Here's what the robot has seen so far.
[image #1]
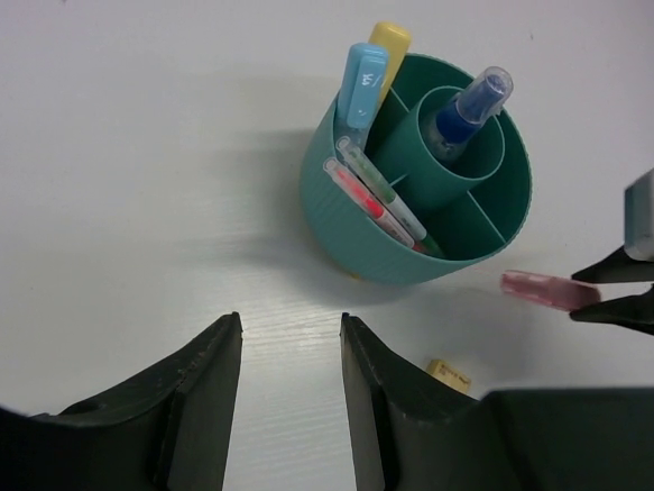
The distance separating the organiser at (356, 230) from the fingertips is 132 millimetres.
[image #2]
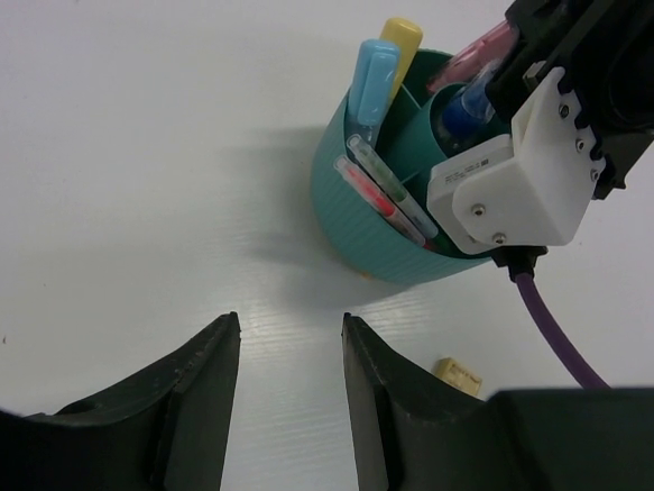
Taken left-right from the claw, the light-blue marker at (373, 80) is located 44 millimetres right.
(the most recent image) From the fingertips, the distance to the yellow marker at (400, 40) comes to 190 millimetres.
